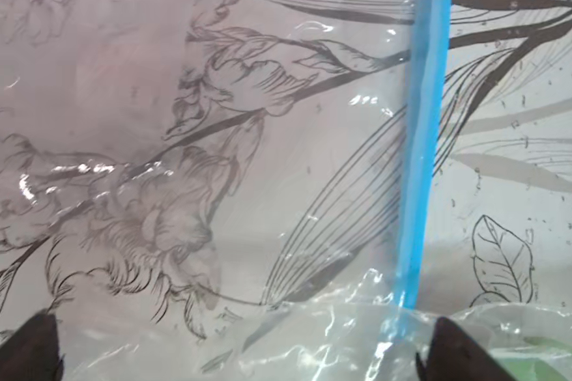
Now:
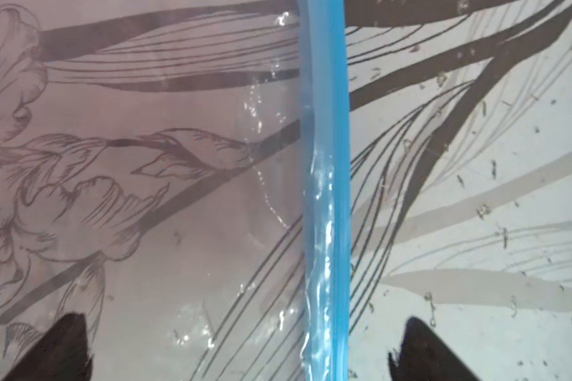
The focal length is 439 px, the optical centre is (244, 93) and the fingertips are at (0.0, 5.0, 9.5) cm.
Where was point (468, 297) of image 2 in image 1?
[501, 174]
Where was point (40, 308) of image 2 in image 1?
[212, 139]
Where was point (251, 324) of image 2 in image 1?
[361, 171]
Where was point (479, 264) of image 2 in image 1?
[510, 155]
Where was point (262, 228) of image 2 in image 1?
[377, 111]
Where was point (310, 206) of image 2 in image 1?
[414, 99]
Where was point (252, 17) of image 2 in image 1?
out of view
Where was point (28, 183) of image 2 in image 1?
[219, 56]
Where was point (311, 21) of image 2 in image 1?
out of view
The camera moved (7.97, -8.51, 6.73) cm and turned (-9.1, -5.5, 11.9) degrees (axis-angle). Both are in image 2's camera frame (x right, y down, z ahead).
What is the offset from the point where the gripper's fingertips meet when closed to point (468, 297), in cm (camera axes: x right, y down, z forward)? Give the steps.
Same point in image 1: (501, 174)
Lens distortion: small
Corrected for the turn = (501, 174) rotated by (9.1, 5.5, -11.9) degrees = (564, 45)
Disparity in y = 45 - 297 = -252 px
Pixels from centre = 45 - 93 = -48 px
Depth = (focal length · move down - pixels from centre · move ahead) / disparity = (439 · (-8.51) - (-48) · 6.73) / (-252) = (-3735.89 - (-323.04)) / (-252) = -3412.85 / (-252) = 13.5 cm
Right of the camera ≈ 6.9 cm
Down from the camera ≈ 5.9 cm
From the fingertips = (right, down, depth) - fingertips = (6.9, 5.9, 13.5) - (0.0, 5.0, 9.5) = (6.9, 0.9, 4.0) cm
Would closing now pinch that exact spot? no
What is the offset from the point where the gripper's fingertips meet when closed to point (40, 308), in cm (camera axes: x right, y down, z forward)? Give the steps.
Same point in image 1: (212, 139)
Lens distortion: small
Corrected for the turn = (212, 139) rotated by (9.1, 5.5, -11.9) degrees = (257, 71)
Disparity in y = 71 - 308 = -237 px
Pixels from centre = 71 - 93 = -22 px
Depth = (focal length · move down - pixels from centre · move ahead) / disparity = (439 · (-8.51) - (-22) · 6.73) / (-237) = (-3735.89 - (-148.06)) / (-237) = -3587.83 / (-237) = 15.1 cm
Right of the camera ≈ -7.0 cm
Down from the camera ≈ 6.9 cm
From the fingertips = (right, down, depth) - fingertips = (-7.0, 6.9, 15.1) - (0.0, 5.0, 9.5) = (-7.0, 1.9, 5.6) cm
Would closing now pinch that exact spot? no
